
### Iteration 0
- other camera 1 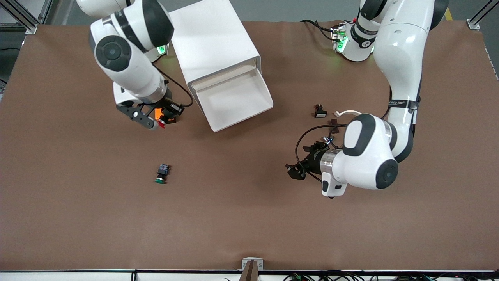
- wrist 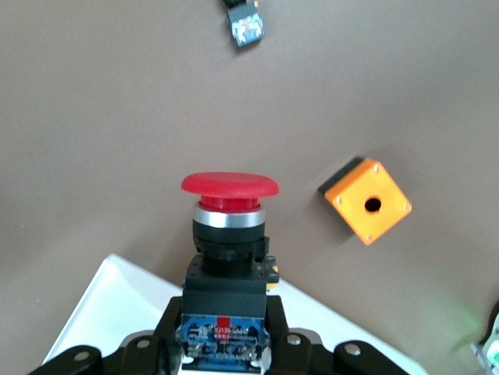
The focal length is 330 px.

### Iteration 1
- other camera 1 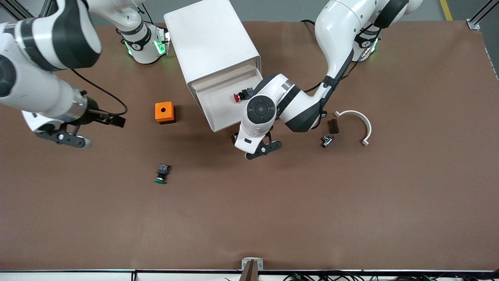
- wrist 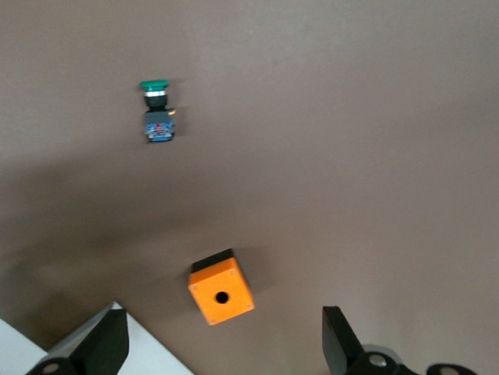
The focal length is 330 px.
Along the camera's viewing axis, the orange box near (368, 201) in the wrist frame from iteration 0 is 40.9 centimetres out.
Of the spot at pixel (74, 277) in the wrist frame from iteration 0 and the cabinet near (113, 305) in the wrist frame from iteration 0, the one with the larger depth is the spot at pixel (74, 277) in the wrist frame from iteration 0.
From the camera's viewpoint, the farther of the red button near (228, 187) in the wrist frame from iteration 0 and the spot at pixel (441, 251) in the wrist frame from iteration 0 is the spot at pixel (441, 251) in the wrist frame from iteration 0.
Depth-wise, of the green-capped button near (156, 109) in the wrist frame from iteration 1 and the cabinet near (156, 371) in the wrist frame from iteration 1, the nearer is the green-capped button.
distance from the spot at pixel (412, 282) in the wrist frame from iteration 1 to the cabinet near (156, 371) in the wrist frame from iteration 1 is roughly 45.8 centimetres
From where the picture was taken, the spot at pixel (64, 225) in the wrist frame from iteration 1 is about 49.1 centimetres away.
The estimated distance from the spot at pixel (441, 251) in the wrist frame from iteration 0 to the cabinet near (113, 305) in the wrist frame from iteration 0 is 46.1 centimetres.
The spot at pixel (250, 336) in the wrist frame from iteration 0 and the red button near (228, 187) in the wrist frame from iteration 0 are 5.9 centimetres apart.
